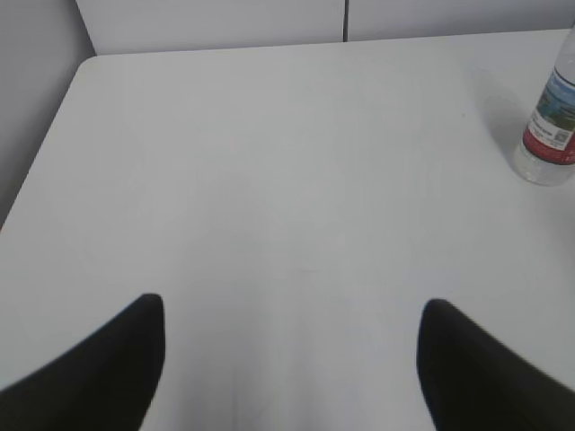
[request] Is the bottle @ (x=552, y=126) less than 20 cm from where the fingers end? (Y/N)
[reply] N
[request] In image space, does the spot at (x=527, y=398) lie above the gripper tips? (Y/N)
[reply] N
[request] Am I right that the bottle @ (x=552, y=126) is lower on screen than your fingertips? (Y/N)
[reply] N
